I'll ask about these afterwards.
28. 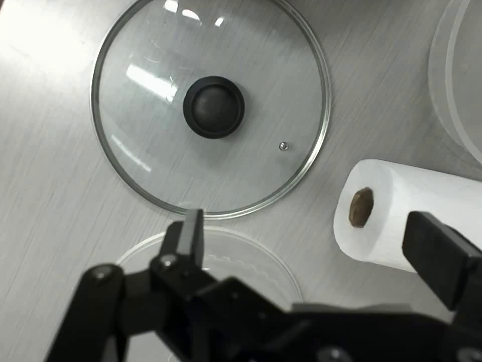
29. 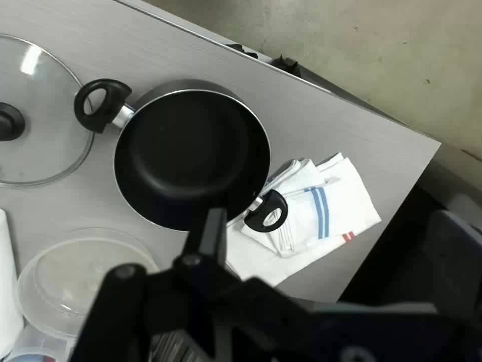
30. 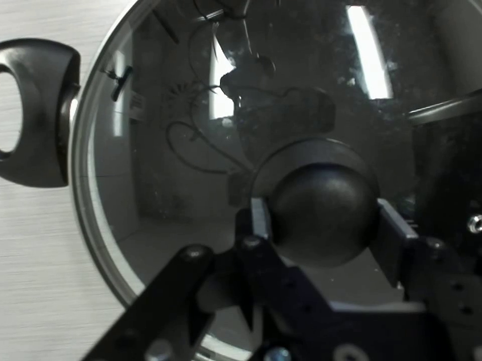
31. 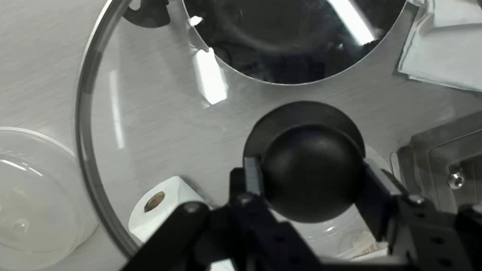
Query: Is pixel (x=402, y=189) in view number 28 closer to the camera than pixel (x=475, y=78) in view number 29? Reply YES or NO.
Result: YES.
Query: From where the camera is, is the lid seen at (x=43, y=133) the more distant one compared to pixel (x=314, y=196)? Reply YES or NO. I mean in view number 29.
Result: NO.
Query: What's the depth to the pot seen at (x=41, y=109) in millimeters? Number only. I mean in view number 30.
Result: 207
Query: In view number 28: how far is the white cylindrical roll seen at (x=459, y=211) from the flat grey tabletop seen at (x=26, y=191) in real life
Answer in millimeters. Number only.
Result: 429
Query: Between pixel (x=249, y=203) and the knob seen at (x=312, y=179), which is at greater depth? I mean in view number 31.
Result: knob seen at (x=312, y=179)
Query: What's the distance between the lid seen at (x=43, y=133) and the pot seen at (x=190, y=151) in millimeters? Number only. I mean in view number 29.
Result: 239
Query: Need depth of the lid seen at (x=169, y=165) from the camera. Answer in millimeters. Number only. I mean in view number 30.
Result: 193
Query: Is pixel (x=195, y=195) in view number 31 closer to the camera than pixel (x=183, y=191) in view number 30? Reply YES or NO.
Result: NO.
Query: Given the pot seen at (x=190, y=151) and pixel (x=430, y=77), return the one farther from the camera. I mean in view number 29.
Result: pixel (x=430, y=77)
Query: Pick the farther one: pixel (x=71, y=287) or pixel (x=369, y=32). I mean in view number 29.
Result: pixel (x=369, y=32)
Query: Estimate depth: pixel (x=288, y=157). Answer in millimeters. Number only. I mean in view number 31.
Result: 155
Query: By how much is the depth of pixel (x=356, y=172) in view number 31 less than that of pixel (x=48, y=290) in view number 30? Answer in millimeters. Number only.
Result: 203
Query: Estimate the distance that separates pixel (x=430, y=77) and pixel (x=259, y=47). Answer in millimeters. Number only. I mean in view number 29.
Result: 712
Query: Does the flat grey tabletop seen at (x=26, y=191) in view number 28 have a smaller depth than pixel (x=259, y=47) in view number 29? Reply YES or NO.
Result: YES.
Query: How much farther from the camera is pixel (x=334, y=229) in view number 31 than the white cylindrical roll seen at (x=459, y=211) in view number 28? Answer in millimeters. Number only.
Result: 271
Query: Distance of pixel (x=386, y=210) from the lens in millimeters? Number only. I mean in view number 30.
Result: 152
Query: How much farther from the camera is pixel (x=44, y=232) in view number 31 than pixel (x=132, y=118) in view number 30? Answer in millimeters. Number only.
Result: 383
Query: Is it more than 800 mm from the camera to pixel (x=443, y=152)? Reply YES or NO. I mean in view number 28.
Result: NO.
